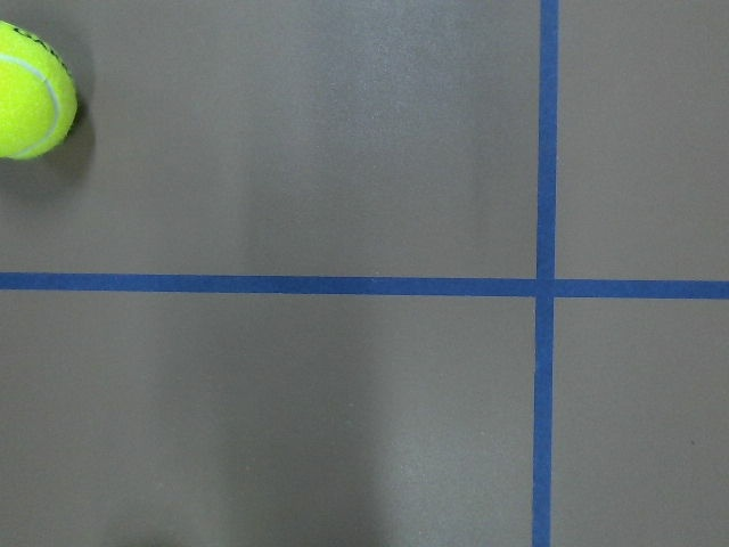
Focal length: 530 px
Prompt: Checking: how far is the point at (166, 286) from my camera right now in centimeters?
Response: 30.5 cm

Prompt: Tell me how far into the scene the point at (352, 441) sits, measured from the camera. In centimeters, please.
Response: 30.1 cm

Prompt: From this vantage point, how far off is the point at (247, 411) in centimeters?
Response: 30.4 cm

